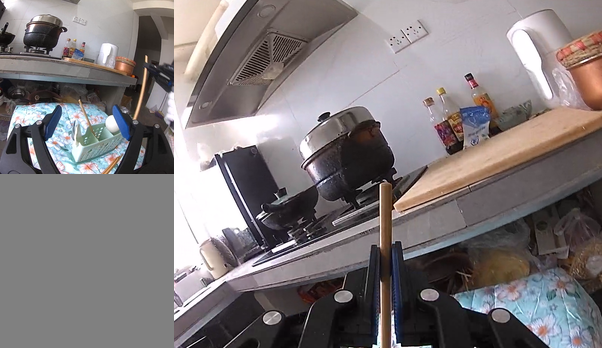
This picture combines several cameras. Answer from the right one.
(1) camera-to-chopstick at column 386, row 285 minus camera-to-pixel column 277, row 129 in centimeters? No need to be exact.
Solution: -114
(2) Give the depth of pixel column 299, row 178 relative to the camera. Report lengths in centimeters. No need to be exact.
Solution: 126
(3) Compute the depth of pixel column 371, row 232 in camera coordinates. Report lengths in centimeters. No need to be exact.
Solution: 47
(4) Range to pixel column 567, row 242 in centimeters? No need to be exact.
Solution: 52
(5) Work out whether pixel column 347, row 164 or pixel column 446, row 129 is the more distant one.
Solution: pixel column 446, row 129
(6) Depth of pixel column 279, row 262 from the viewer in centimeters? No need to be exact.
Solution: 64
